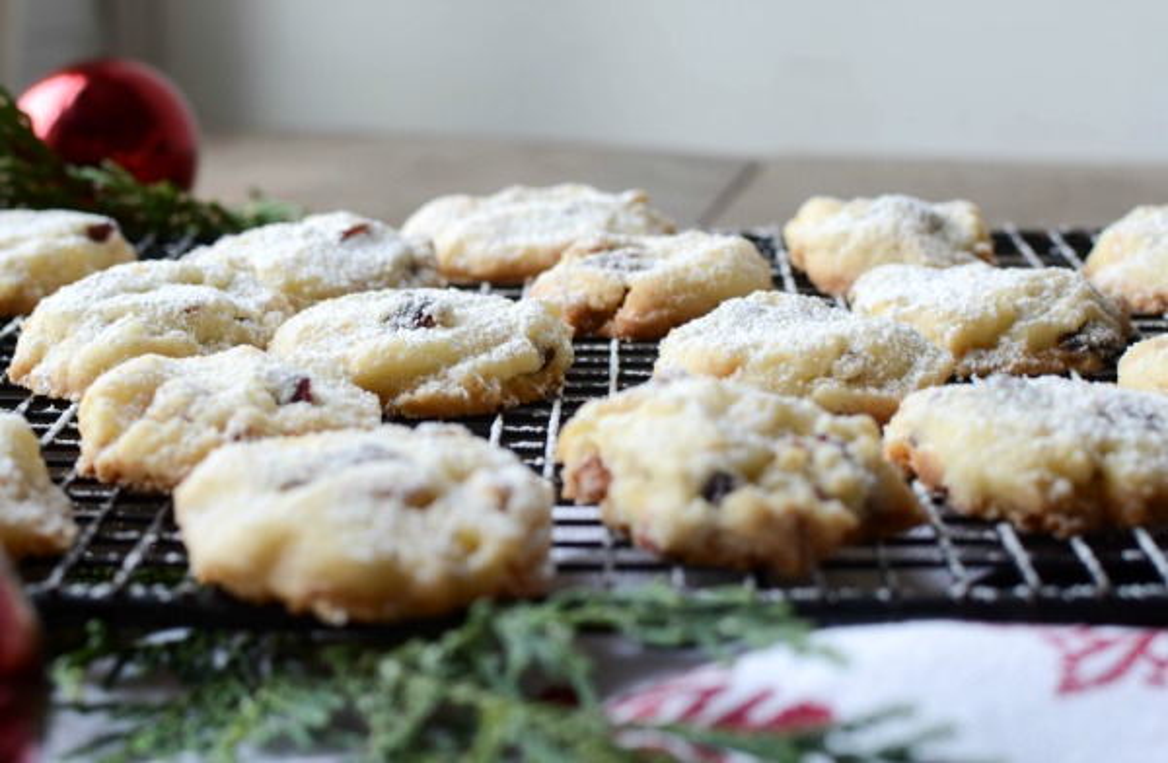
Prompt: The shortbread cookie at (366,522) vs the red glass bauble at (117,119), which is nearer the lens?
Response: The shortbread cookie.

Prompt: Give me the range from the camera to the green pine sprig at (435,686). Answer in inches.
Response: Around 15.8 in.

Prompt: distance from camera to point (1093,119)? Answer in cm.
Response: Around 105.6 cm.

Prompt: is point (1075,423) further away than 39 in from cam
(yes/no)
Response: No.

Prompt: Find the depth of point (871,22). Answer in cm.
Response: Around 107.6 cm.

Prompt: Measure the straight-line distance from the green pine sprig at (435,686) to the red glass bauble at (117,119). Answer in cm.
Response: Around 36.5 cm.

